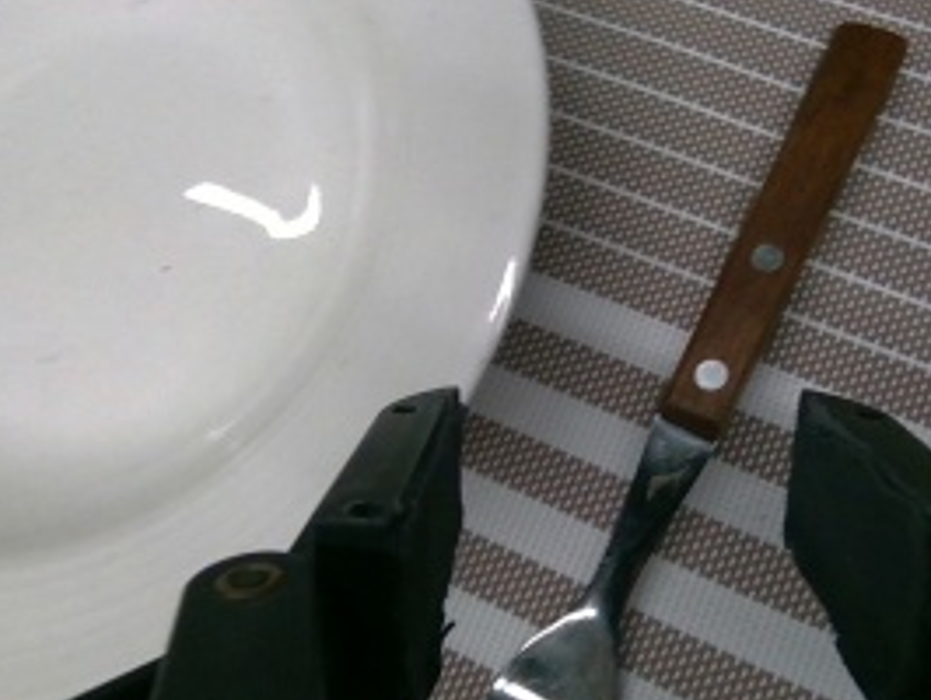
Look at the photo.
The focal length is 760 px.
Toward which side of the frame must the brown wooden handle at <855, 75> be moved to get to the round white plate at <180, 176>? Say left or right.
left
Is the brown wooden handle at <855, 75> too wide to fit in the gripper, which opens to 2.8 cm?
no
